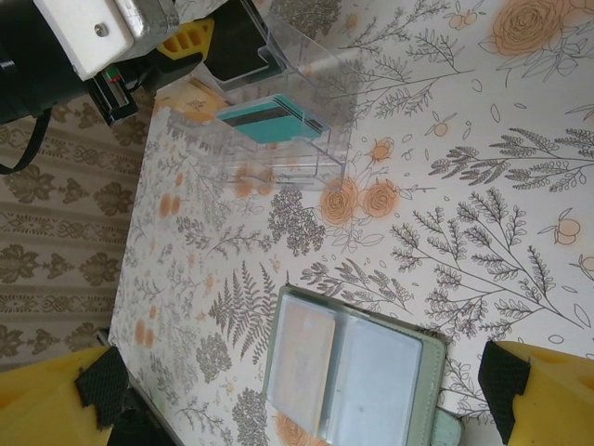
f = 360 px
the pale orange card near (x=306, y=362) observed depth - 0.287 m
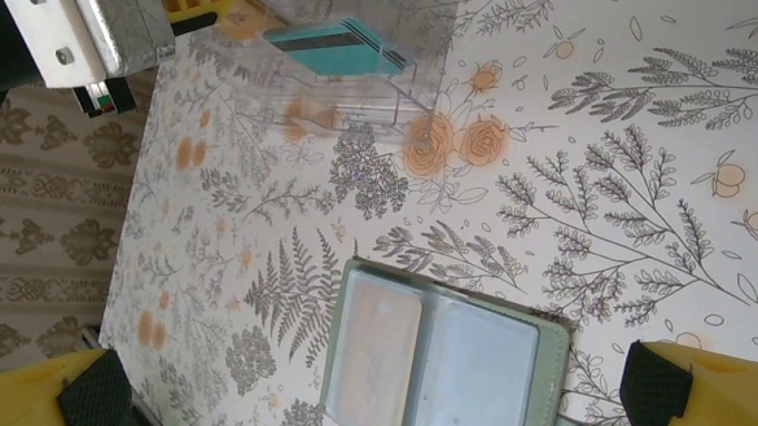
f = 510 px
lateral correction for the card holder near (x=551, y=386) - right
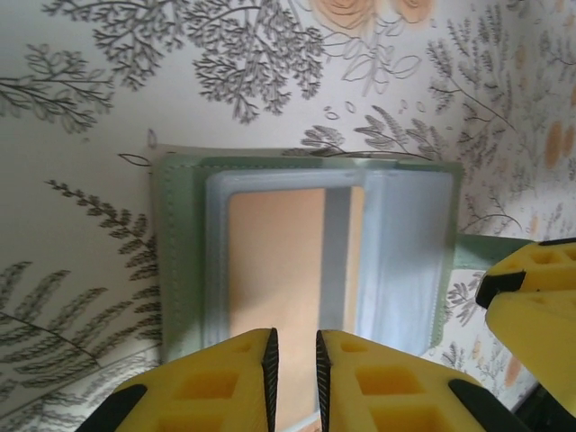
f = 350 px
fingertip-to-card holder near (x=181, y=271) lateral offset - 0.033 m to the left
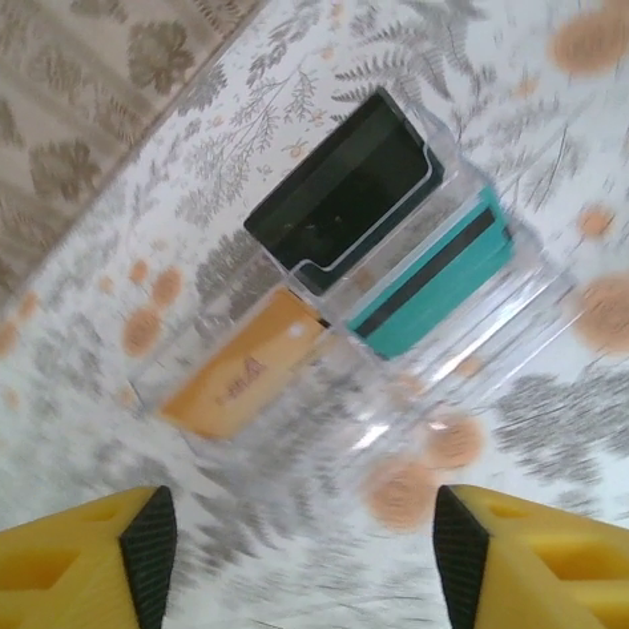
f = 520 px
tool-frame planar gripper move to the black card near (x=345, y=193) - 0.022 m to the right and 0.019 m up
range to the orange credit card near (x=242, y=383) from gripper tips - 0.177 m
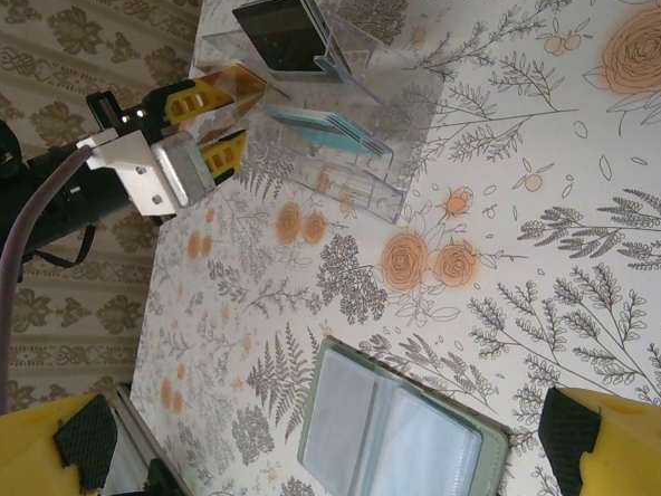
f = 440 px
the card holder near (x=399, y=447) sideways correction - 0.047 m to the right
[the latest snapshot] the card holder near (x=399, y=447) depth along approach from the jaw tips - 0.123 m
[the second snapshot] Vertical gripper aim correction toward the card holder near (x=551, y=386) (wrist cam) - down
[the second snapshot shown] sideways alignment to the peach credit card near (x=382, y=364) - 0.007 m to the right
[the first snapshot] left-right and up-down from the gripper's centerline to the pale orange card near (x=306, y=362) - 0.005 m to the right and 0.150 m down
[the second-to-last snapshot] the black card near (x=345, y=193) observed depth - 0.244 m
